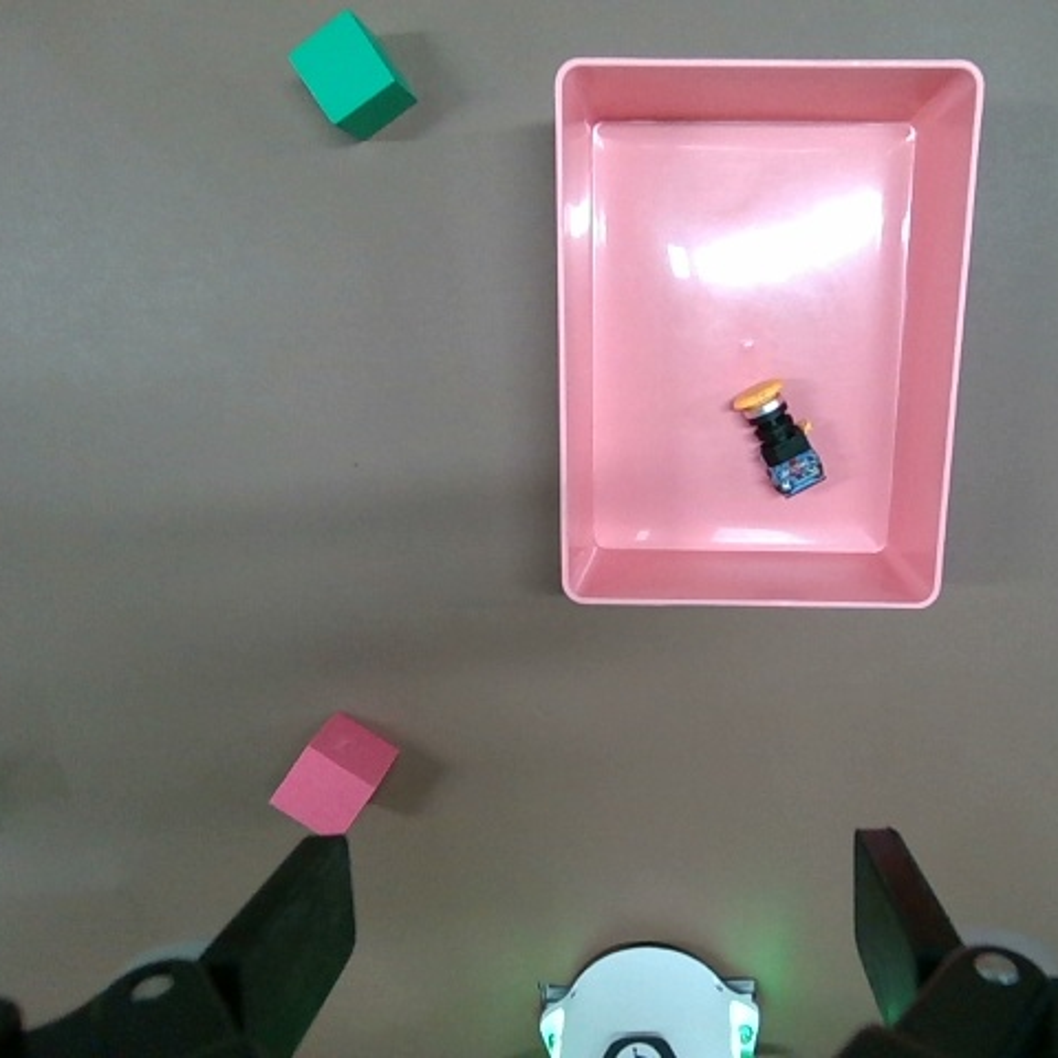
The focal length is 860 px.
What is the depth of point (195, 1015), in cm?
9.8
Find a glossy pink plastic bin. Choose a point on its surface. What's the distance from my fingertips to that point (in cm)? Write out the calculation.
Where the fingertips would meet: at (603, 842), depth ≈ 16.4 cm
Glossy pink plastic bin: at (765, 219), depth ≈ 58.1 cm
Ahead = object depth - fingertip depth = 58.1 - 16.4 = 41.7 cm
Right of the fingertips ≈ 8.3 cm
Down from the fingertips ≈ -27.4 cm
Total distance = √(ahead² + right² + down²) = √(41.7² + 8.3² + (-27.4)²) = 50.6 cm
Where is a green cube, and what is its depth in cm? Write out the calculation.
Location: (342, 65)
Opposite edges: (318, 101), (384, 53)
Size in the image = √((384 - 318)² + (101 - 53)²) = 82 px
Real size ≈ 5.1 cm
Depth = focal length × real size / size in the image = 860 × 5.1 / 82 = 53.5 cm
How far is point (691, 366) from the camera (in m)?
0.608
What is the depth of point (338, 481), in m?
0.636
